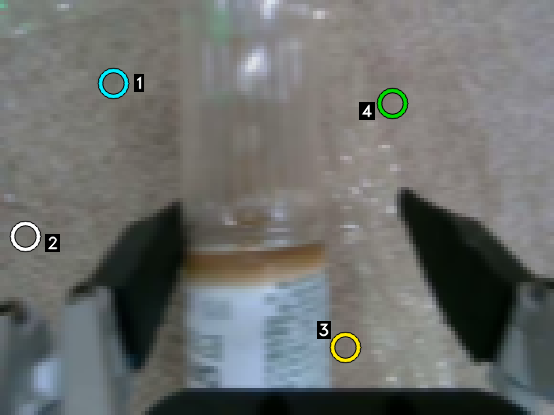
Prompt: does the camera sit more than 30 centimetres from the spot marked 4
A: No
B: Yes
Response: A

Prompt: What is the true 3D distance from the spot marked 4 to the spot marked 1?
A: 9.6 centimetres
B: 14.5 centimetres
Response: B

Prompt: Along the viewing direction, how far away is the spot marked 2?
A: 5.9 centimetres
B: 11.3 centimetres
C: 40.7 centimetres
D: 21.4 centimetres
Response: B

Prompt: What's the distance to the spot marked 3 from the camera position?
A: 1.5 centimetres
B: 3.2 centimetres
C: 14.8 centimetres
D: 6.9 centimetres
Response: C

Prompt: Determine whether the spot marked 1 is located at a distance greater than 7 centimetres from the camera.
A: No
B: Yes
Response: B

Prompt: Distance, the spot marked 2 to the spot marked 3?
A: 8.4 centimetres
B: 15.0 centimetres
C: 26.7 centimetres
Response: B

